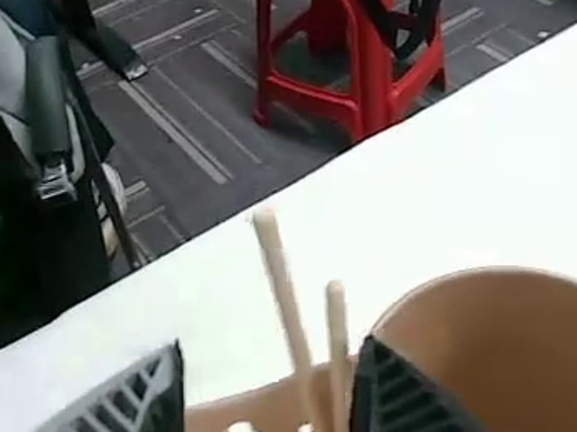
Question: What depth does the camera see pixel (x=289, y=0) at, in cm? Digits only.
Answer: 180.7

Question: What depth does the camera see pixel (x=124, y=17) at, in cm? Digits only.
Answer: 183.9

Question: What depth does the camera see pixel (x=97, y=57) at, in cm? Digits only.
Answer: 178.3

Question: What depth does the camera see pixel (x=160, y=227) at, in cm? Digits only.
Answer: 145.1

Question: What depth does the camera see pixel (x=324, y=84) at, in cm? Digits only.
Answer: 164.7

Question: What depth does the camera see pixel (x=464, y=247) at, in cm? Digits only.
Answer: 43.8

